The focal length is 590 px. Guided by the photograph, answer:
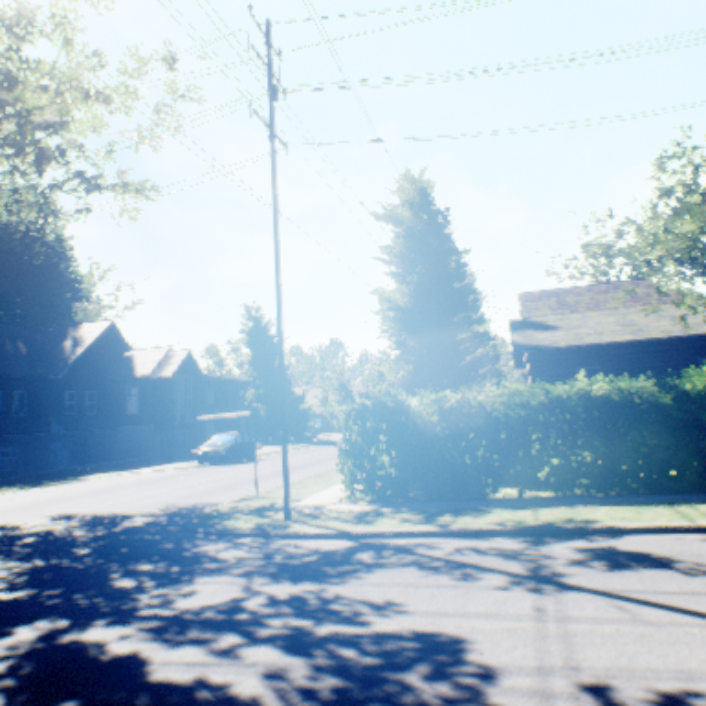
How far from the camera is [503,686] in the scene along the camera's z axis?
4875mm

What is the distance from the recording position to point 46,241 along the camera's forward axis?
5259cm

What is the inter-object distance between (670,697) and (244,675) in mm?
3263

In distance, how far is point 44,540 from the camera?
12.8 m

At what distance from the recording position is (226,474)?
87.5 feet

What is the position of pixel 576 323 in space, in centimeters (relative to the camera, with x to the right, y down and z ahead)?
(1128, -165, 2984)

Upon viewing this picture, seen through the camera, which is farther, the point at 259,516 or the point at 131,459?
the point at 131,459

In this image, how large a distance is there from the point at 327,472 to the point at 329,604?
628 inches

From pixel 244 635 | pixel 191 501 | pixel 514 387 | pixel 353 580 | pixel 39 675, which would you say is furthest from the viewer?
pixel 191 501

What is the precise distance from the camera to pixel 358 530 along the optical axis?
11.0 meters

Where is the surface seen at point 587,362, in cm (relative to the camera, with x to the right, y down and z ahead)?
(1067, 24, 2718)

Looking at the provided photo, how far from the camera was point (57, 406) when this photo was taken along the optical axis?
39.0 meters

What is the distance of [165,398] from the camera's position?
140ft

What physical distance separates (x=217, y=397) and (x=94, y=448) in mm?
23464

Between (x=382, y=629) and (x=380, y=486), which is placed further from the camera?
(x=380, y=486)

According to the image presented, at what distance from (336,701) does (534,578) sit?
371 centimetres

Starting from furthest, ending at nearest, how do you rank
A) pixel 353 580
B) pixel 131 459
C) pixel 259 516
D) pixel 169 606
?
pixel 131 459
pixel 259 516
pixel 353 580
pixel 169 606

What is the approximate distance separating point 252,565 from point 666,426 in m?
9.07

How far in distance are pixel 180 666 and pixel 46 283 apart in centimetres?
6031

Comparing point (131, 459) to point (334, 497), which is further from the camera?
point (131, 459)

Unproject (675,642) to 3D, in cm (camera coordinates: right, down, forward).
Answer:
(276, 242, 547)

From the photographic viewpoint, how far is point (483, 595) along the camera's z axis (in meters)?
7.17

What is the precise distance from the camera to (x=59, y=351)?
136ft
